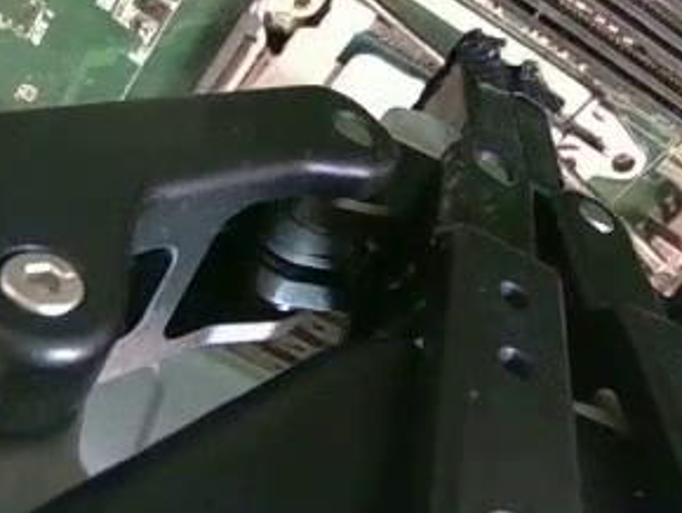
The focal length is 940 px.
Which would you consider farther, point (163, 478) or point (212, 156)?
point (212, 156)

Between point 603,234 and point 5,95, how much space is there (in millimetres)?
152

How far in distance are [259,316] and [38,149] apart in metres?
0.03

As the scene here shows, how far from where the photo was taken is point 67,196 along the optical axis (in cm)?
8.1

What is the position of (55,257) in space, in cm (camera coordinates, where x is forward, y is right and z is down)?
(7.5, -2.2, 0.0)

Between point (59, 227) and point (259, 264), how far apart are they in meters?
0.03

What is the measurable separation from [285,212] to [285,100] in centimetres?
1.4

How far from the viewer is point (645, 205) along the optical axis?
8.46 inches

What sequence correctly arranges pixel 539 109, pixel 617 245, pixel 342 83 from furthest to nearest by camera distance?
1. pixel 342 83
2. pixel 539 109
3. pixel 617 245

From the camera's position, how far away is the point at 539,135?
136mm

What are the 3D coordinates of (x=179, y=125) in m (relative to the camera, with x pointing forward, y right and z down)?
(0.096, -0.016, -0.013)

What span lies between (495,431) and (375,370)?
1.4 centimetres

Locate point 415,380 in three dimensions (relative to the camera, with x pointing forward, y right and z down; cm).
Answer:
(8.4, 0.7, 1.1)

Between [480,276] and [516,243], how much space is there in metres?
0.02

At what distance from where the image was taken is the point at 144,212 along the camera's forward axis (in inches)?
3.37

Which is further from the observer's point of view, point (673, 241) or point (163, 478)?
point (673, 241)

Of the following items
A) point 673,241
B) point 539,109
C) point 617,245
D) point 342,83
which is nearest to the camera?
point 617,245

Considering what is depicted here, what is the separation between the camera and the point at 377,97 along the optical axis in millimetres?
195

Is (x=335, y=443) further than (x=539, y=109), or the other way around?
(x=539, y=109)

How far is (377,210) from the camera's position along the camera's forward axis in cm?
11.1

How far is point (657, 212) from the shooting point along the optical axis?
0.705 feet

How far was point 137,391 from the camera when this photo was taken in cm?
25.0

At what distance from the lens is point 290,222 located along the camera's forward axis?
10.7 cm
